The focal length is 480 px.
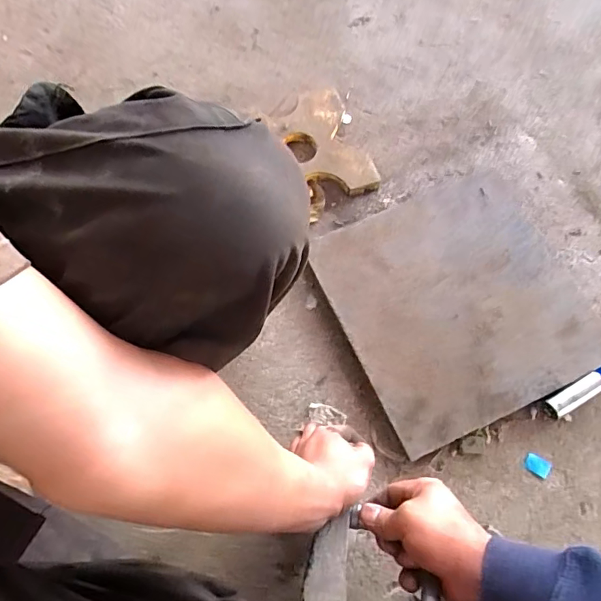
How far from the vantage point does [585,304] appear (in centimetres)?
62.7

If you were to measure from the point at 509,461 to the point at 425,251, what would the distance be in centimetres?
27.7

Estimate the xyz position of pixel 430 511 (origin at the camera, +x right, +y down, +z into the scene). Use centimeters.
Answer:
(11.1, 18.0, 41.0)

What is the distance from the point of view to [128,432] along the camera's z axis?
21.2 centimetres

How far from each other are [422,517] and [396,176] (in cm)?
46.1

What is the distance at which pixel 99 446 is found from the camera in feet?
0.663

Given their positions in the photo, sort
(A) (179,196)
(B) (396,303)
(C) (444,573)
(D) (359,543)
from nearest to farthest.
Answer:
1. (A) (179,196)
2. (C) (444,573)
3. (D) (359,543)
4. (B) (396,303)

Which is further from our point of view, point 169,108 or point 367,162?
point 367,162

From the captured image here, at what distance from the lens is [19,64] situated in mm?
755

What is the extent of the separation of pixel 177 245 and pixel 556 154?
692mm

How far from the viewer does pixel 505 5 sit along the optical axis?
767 mm

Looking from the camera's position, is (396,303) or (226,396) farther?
(396,303)

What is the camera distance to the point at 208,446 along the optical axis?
0.255 meters

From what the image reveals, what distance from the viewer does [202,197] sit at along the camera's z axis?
0.198 metres

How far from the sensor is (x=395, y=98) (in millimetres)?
726

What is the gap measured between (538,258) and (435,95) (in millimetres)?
295

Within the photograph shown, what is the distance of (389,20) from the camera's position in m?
0.774

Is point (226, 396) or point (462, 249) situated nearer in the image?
point (226, 396)

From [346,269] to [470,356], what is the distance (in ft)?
0.612

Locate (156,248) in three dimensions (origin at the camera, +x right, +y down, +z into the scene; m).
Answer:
(-0.059, -0.022, 0.200)

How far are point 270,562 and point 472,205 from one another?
0.513 m

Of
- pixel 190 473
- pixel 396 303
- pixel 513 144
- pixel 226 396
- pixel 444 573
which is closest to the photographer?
pixel 190 473

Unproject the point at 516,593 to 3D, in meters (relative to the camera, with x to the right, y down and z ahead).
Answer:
(0.156, 0.212, 0.347)
